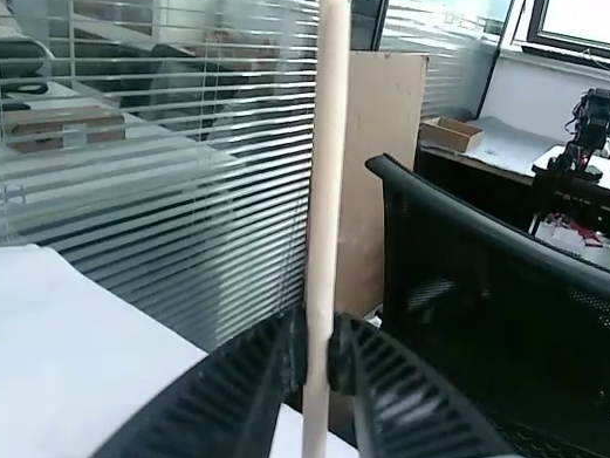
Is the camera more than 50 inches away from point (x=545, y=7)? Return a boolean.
true

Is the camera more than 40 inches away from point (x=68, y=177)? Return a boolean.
false

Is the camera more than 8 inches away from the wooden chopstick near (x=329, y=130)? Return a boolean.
false

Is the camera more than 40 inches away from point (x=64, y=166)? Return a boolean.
false

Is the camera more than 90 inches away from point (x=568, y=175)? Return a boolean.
false

